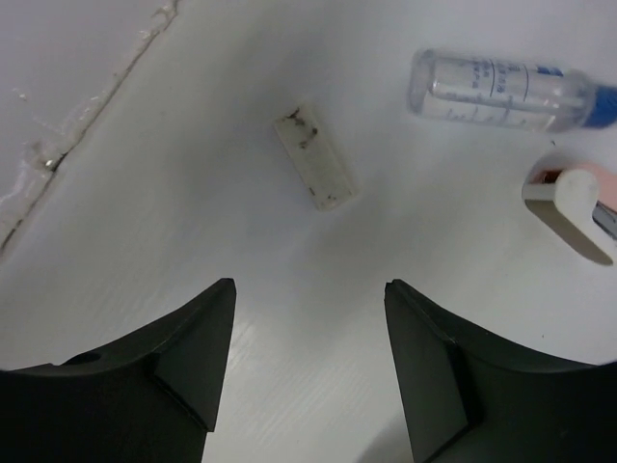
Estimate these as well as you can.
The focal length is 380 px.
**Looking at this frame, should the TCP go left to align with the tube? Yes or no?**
no

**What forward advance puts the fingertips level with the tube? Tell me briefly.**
3.5 inches in the pointing direction.

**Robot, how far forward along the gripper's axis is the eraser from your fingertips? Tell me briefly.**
3.1 inches from the fingertips.

